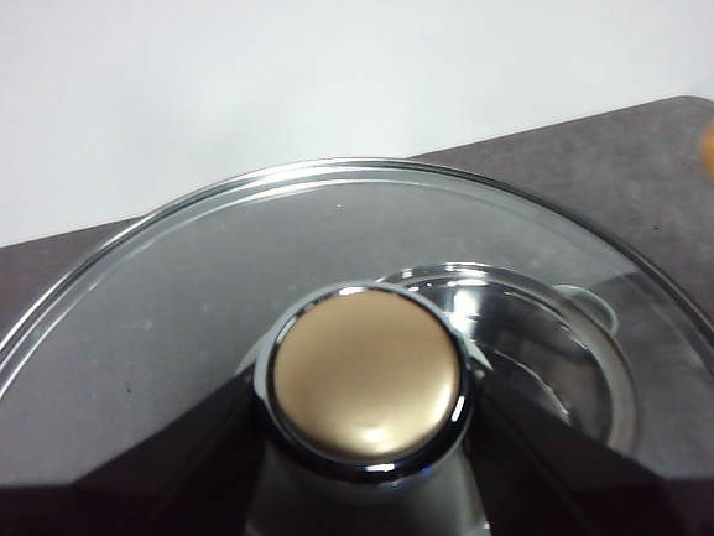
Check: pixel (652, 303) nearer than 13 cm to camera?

no

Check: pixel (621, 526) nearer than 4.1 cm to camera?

no

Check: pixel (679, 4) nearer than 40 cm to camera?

no

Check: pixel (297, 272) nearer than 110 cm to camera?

yes

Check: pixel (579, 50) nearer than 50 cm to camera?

no

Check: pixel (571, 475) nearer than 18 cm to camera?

yes

